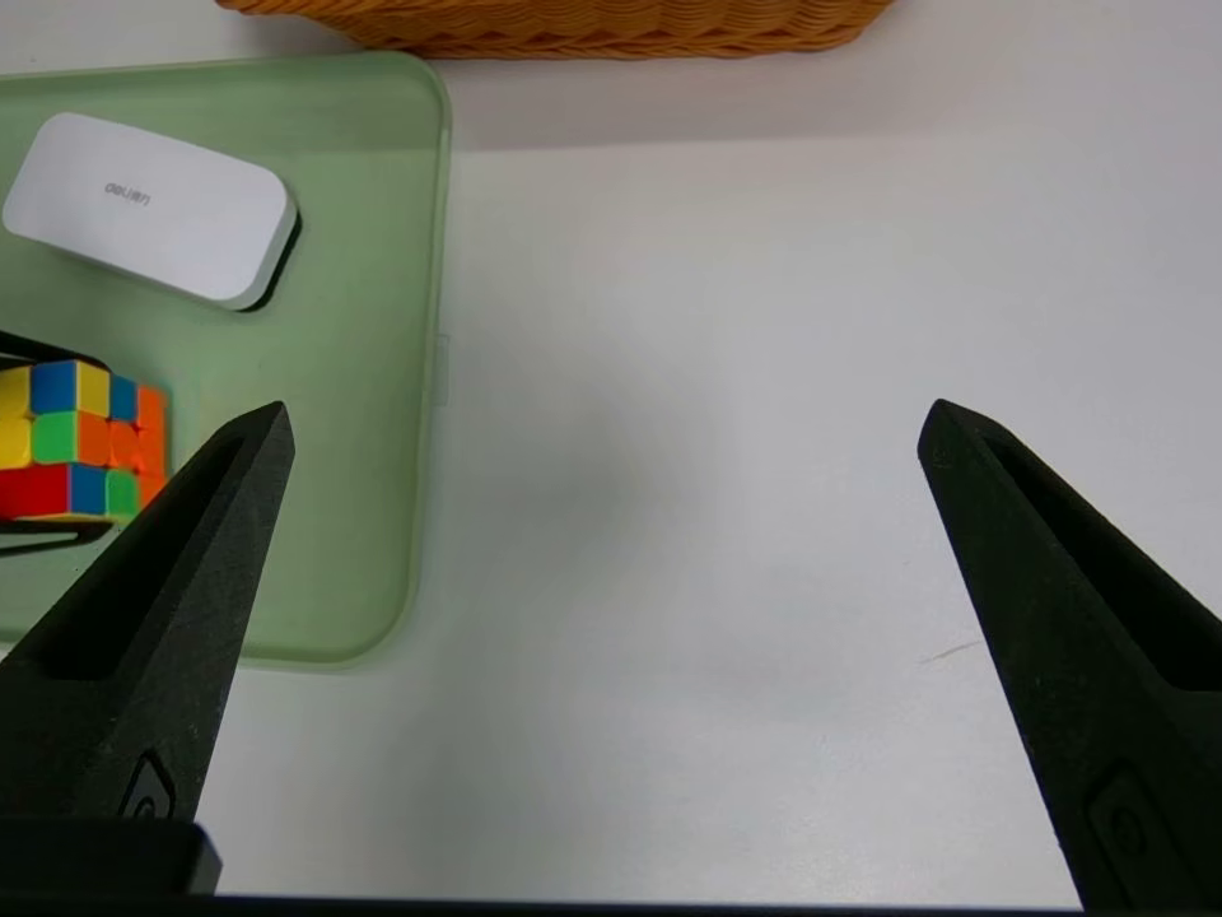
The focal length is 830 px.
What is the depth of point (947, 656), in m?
0.294
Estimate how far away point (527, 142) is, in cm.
36.1
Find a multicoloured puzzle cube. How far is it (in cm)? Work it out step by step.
Position in the image: (52, 434)
Opposite edges: (52, 518), (53, 362)
Size in pixels = √((53 − 52)² + (518 − 362)²) = 156 px
Physical size ≈ 5.8 cm
Depth = focal length × physical size / size in pixels = 830 × 5.8 / 156 = 30.9 cm
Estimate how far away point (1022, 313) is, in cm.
31.4
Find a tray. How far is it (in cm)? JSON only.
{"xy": [336, 119], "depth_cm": 37.5}
